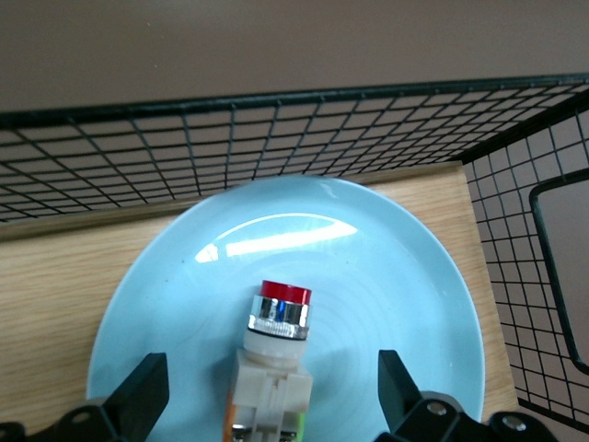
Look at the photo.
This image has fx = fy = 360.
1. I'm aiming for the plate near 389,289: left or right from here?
right
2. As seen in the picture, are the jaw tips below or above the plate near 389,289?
Below.
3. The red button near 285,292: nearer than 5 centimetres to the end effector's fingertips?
Yes.
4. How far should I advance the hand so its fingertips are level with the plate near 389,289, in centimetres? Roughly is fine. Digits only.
3
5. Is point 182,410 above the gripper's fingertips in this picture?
No.
